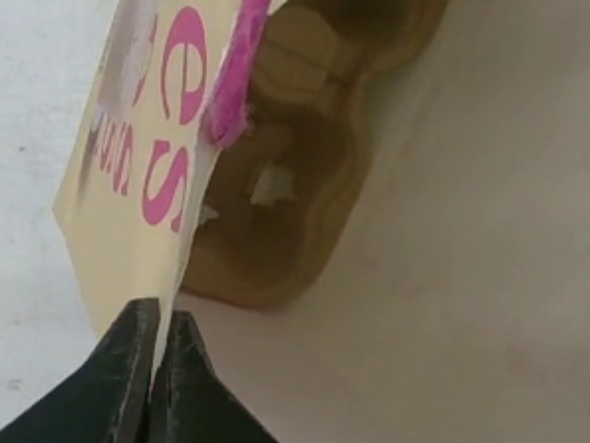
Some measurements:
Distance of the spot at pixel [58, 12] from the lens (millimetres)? It's 407 mm away.
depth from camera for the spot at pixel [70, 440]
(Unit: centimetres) It's 8.0 cm away.
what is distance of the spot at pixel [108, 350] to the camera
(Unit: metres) It's 0.113 m away.
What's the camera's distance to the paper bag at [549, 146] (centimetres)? Its depth is about 37.2 cm.
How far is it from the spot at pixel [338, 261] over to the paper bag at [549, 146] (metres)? It's about 0.111 m.
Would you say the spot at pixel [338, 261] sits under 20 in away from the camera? yes
